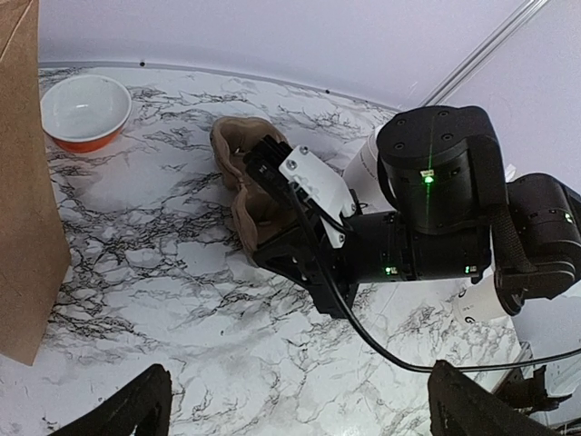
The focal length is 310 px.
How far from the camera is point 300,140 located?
50.9cm

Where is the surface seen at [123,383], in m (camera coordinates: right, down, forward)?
(-0.162, 0.150, 0.230)

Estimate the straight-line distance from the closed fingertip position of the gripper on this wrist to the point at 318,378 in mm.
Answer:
265

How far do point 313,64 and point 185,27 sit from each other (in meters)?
0.280

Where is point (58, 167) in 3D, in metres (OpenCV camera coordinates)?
(-0.284, -0.068, 0.287)

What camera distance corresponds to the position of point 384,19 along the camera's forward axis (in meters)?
0.515

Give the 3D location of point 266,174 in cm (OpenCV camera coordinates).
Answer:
(-2.1, -3.5, 21.7)

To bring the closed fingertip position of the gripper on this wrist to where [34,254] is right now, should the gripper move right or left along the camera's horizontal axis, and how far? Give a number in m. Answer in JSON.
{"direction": "left", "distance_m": 0.197}

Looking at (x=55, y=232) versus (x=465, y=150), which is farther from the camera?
(x=55, y=232)

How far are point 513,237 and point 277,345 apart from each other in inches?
10.28

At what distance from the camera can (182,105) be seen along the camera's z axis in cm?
42.3

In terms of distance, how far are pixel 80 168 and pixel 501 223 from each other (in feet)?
1.357

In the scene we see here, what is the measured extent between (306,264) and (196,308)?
5.61 inches

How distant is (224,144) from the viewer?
0.357 metres

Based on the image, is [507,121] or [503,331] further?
[507,121]

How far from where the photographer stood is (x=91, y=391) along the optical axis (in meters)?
0.210

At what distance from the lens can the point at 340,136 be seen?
57.5 cm

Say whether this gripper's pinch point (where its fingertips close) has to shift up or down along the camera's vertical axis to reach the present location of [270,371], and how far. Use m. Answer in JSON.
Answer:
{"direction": "down", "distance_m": 0.107}

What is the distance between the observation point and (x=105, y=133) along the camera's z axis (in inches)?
10.97

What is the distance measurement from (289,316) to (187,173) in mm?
219

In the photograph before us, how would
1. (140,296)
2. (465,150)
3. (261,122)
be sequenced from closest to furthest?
(465,150), (140,296), (261,122)

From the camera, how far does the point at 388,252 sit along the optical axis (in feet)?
0.695

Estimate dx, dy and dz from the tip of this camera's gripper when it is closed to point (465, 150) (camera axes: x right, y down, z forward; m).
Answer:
(0.087, -0.091, 0.047)

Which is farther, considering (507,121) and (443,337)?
(507,121)

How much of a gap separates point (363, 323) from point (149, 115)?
1.365ft

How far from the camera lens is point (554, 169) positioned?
54.4 centimetres

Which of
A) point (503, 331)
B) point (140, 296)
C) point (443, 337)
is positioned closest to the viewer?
point (140, 296)
